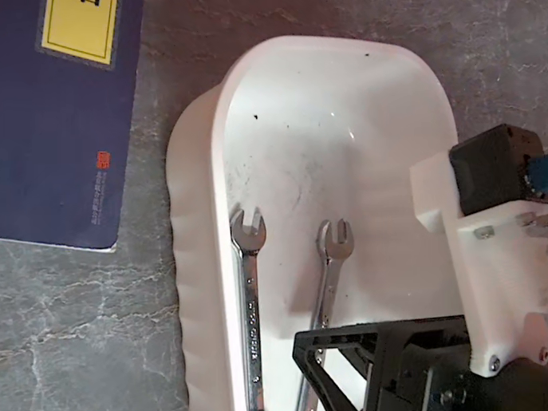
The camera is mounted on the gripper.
| the surface at x=297, y=346 camera distance | 12 inches |
| straight-line distance the surface at x=153, y=116 to the surface at x=297, y=346 | 6 inches |
| depth to the surface at x=410, y=96 | 12 inches |
| excess range of the surface at x=325, y=303 relative to the surface at x=448, y=155 | 4 inches |
| distance from camera to the surface at x=153, y=116 | 11 inches |
| camera depth of the surface at x=435, y=203 | 10 inches |
